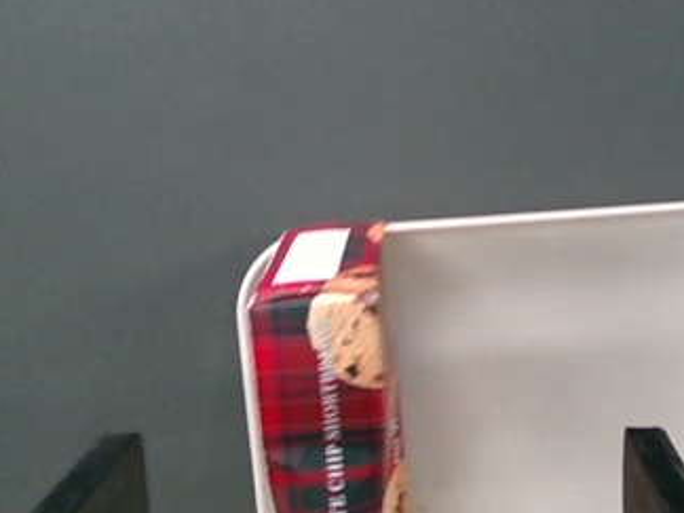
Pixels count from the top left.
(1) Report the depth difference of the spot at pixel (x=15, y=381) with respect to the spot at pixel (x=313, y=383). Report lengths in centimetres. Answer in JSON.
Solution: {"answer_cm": 10.0}
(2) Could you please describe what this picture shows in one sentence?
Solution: A red and green tartan box of chip shortbread with cookie pictures stands at the left end of a white bin on a dark grey surface, with dark gripper fingers at the lower edges.
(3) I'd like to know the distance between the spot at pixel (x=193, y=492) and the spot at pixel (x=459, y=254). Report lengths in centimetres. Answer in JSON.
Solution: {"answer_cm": 14.6}
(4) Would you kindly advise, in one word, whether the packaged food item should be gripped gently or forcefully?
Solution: Gently
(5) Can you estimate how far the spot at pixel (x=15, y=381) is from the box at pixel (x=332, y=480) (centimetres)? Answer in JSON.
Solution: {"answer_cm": 15.7}
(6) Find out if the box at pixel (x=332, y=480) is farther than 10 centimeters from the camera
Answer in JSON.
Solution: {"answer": true}
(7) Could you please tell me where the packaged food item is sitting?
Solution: Inside the white bin
